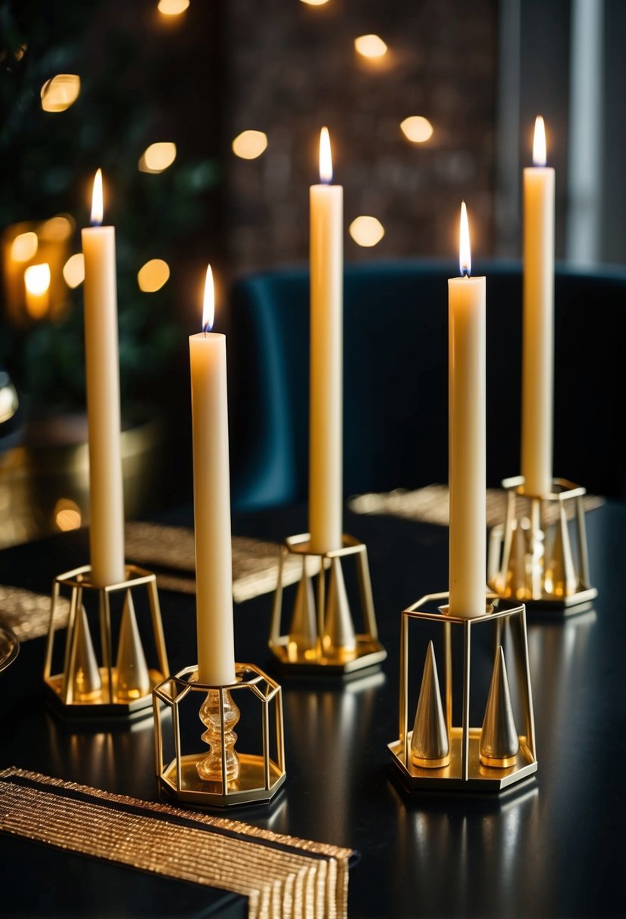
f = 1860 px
Comparing the short white candle at pixel (327, 360) and the gold geometric candle holder at pixel (435, 714), the more distant object is the short white candle.
From the viewpoint of this photo, pixel (35, 595) is 1.396 m away.
The gold base plate at pixel (454, 770) has a depth from the camera of 1.068 m.
The real-world distance between the tall white candle at pixel (211, 501) and the gold geometric candle holder at pixel (435, 714) is approximately 0.181 m.
Compared with pixel (85, 676), pixel (383, 597) is farther from the lens by 0.214 m.
From where the picture was taken, the tall white candle at pixel (211, 501) is about 1.024 m away.
